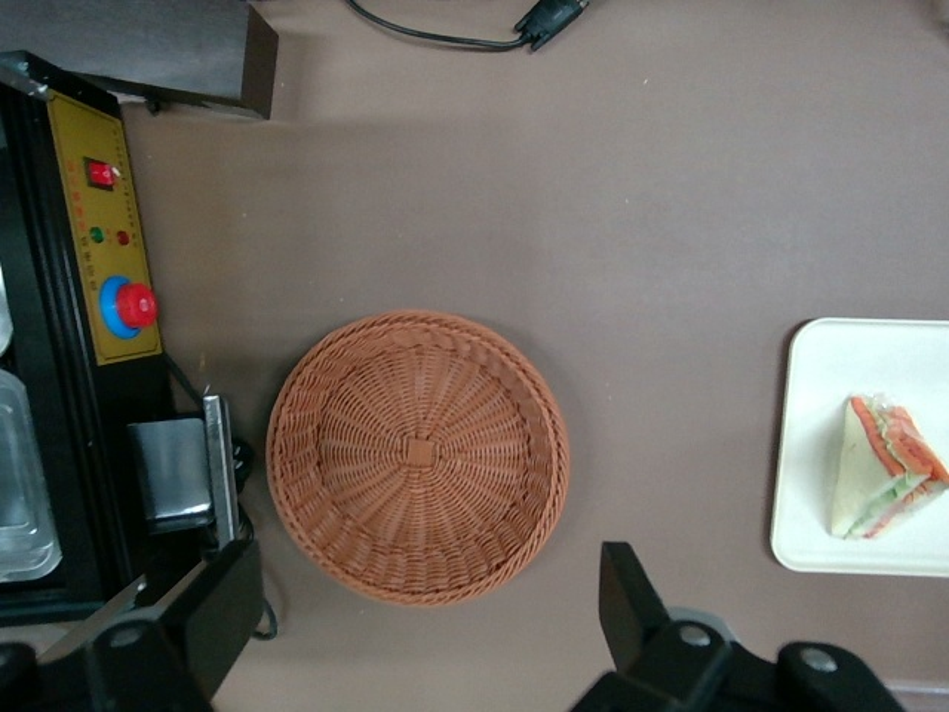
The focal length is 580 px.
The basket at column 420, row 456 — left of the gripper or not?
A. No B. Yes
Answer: B.
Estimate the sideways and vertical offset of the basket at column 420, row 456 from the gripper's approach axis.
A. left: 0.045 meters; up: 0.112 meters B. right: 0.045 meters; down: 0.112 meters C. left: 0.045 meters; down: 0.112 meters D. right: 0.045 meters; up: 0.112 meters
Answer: C.
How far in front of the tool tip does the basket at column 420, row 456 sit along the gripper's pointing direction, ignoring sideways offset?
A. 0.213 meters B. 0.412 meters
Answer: B.
